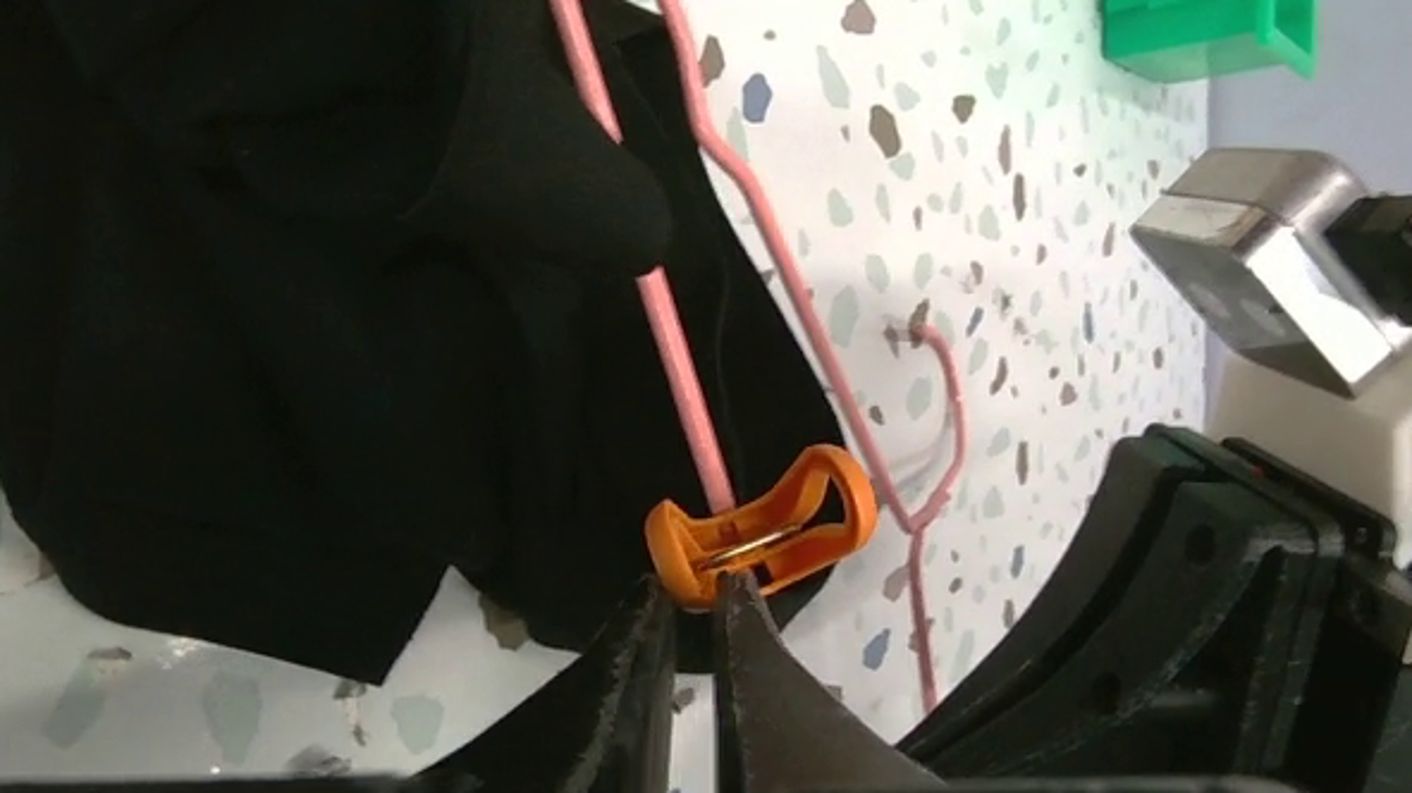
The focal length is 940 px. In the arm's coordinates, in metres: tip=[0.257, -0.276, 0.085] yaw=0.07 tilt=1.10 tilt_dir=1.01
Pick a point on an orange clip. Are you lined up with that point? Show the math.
Orange clip: at (765, 536)
Spot straight below the gripper: (480, 548)
Error right in the picture ≈ 0.010 m
Error up in the picture ≈ 0.008 m
Picture right, in the arm's axes = (cos(yaw), sin(yaw)) = (cos(0.07), sin(0.07)) = (0.998, 0.070)
Picture up, in the arm's axes = (-sin(yaw), cos(yaw)) = (-0.070, 0.998)
Move = error right * picture right + error up * picture up = 0.010 * (0.998, 0.070) + 0.008 * (-0.070, 0.998) = (0.009, 0.009) m
Goal = tip + move = (0.257, -0.276) + (0.009, 0.009) = (0.266, -0.267) m
Length of the move = sqrt(0.009^2 + 0.009^2) = 0.013 m
Lined up (within 0.02 m)? 0.013 < 0.02, so yes
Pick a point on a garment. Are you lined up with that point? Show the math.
Garment: at (314, 237)
Spot straight below the gripper: (480, 548)
Error right in the picture ≈ -0.037 m
Error up in the picture ≈ 0.057 m
Picture right, in the arm's axes = (cos(yaw), sin(yaw)) = (cos(0.07), sin(0.07)) = (0.998, 0.070)
Picture up, in the arm's axes = (-sin(yaw), cos(yaw)) = (-0.070, 0.998)
Move = error right * picture right + error up * picture up = -0.037 * (0.998, 0.070) + 0.057 * (-0.070, 0.998) = (-0.041, 0.054) m
Goal = tip + move = (0.257, -0.276) + (-0.041, 0.054) = (0.216, -0.222) m
Length of the move = sqrt((-0.041)^2 + 0.054^2) = 0.068 m
Lined up (within 0.02 m)? 0.068 >= 0.02, so no
